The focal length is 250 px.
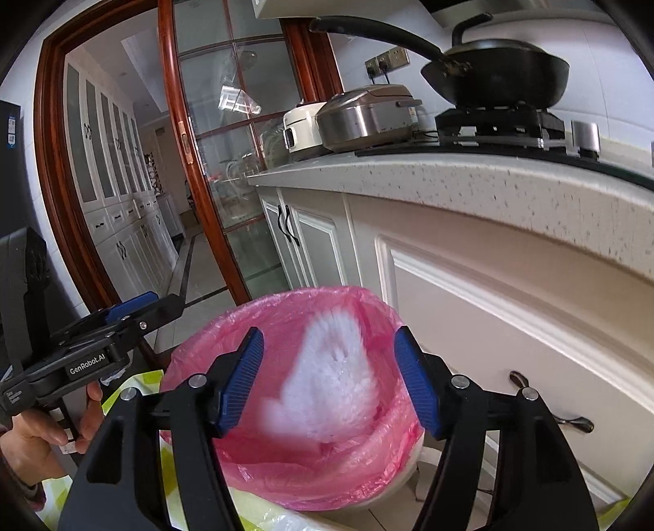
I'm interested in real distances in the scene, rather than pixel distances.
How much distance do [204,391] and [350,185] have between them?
28.4cm

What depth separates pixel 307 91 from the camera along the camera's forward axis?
1069mm

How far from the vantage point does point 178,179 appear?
13.639 ft

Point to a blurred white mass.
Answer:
(331, 376)

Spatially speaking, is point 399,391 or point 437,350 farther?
point 437,350

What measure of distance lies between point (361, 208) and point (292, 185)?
0.699ft

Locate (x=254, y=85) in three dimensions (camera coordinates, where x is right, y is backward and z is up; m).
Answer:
(-0.374, -0.983, 0.934)

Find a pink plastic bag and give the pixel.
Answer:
(286, 462)

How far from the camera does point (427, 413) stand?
7.4 centimetres

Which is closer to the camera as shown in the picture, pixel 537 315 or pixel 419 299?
pixel 537 315

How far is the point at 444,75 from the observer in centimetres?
27.4

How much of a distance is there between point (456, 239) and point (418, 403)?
0.595ft

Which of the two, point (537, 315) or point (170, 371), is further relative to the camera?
point (170, 371)

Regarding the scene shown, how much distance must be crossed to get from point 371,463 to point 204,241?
13.055ft

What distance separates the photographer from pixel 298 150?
3.018ft

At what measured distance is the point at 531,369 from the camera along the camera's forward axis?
6.93 inches

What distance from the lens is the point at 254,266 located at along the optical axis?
1.316 m

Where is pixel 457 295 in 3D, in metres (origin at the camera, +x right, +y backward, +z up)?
(0.141, -0.252, -0.028)

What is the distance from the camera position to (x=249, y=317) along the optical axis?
0.298 metres
